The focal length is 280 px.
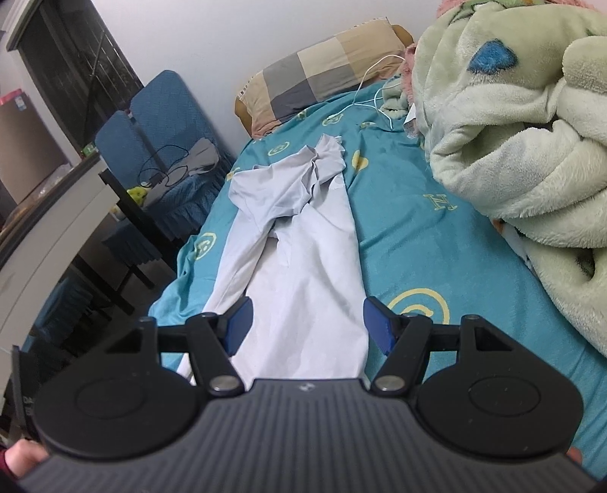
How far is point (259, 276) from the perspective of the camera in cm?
40.3

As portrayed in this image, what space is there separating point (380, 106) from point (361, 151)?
285 millimetres

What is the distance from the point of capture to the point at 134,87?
1.239 metres

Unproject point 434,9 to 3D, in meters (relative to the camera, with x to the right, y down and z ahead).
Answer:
(0.576, -1.037, 0.877)

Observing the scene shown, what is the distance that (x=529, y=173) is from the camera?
0.155 meters

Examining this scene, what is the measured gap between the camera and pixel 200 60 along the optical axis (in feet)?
3.684

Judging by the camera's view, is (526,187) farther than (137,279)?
No

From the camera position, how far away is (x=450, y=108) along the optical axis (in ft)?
0.789

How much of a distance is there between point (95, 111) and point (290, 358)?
6.614 ft

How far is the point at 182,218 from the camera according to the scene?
1.200 meters

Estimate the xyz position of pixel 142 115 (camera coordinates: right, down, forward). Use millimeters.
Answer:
(-912, -662, 1247)

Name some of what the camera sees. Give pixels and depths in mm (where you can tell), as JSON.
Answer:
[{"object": "white cable", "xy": [362, 81]}, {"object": "checked pillow", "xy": [323, 72], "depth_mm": 920}]

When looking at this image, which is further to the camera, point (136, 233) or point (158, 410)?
point (136, 233)

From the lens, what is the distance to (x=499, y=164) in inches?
6.73

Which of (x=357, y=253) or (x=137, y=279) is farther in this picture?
(x=137, y=279)

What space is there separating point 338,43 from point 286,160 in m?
0.689

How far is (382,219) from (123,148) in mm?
1539

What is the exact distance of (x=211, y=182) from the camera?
1146 millimetres
